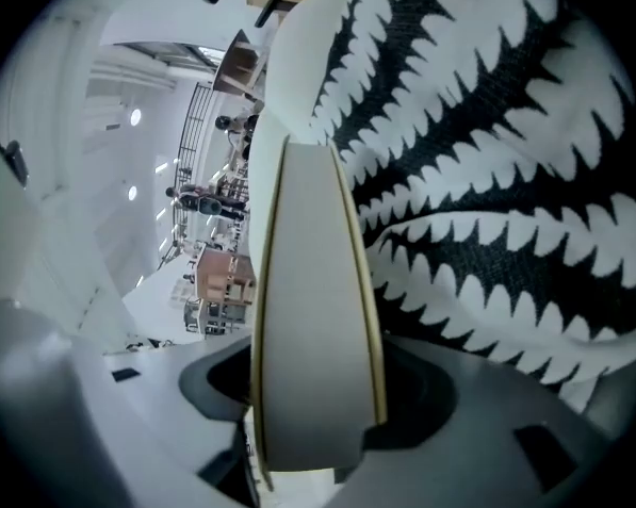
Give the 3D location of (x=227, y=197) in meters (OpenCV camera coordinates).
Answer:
(-1.715, -1.067, 2.712)

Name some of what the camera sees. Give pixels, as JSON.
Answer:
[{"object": "cushion", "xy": [484, 192]}]

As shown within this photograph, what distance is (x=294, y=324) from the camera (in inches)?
2.65

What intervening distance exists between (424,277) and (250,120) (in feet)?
6.93

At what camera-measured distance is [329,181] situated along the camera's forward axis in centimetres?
10.7

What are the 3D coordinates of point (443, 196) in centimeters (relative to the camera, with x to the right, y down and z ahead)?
(7.7, -3.5, 8.0)

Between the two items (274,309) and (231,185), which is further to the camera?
(231,185)

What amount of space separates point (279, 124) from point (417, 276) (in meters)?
0.31

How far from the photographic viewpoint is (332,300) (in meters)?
0.07

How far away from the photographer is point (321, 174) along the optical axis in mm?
109

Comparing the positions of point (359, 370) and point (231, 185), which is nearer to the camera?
point (359, 370)

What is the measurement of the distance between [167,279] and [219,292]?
4.29 meters

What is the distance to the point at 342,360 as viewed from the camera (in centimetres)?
6.2

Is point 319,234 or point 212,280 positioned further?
point 212,280

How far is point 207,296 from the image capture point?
5.984 ft

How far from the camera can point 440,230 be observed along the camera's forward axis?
8.3 centimetres

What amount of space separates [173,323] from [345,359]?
5339mm

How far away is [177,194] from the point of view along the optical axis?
7.407 feet
